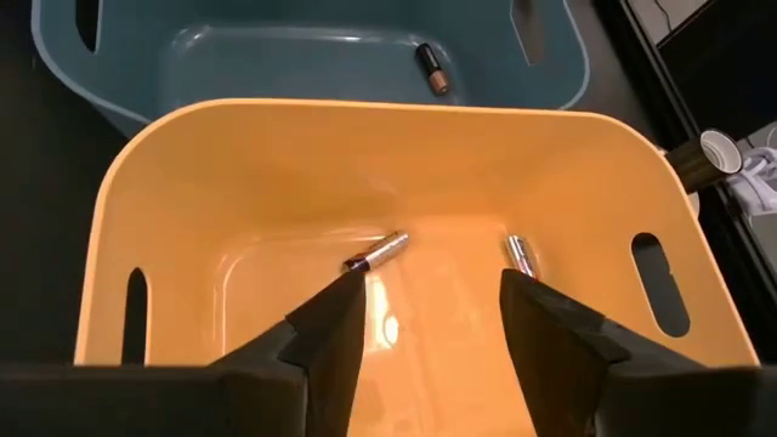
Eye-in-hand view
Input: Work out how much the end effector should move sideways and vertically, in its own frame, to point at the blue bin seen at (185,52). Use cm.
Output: 17.1 cm left / 7.1 cm up
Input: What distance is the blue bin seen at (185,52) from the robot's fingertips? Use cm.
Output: 29.8 cm
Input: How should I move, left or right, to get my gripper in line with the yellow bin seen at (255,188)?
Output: left
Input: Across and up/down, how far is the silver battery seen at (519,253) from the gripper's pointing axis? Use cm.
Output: 8.7 cm right / 7.2 cm down
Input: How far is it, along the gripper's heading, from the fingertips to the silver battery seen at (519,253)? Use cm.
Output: 17.4 cm
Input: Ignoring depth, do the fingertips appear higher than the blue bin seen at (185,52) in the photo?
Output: no
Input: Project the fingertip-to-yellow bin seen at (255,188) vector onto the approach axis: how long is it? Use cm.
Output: 11.4 cm
